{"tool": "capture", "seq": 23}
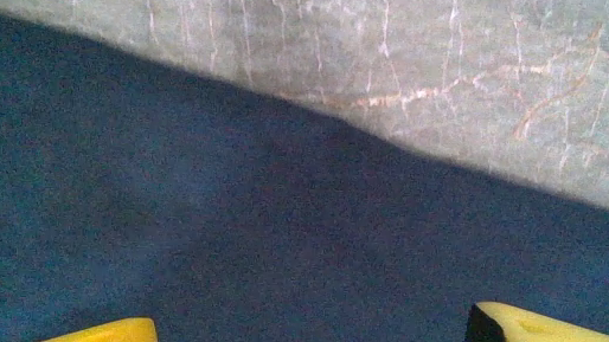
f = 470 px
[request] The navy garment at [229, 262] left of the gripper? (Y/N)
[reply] Y
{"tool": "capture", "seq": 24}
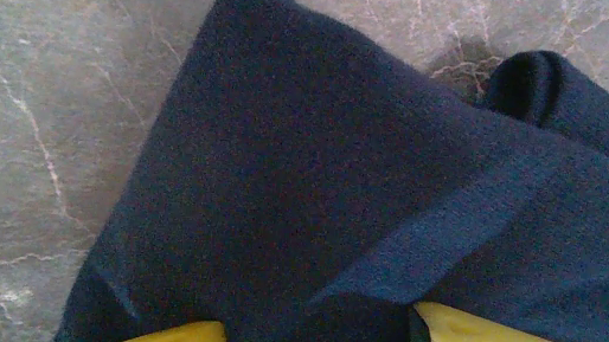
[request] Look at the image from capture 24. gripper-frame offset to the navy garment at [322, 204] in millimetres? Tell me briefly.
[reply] The move is 2 mm right, 30 mm up and 1 mm back.
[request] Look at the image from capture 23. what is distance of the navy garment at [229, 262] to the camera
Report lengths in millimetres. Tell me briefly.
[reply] Around 165 mm.
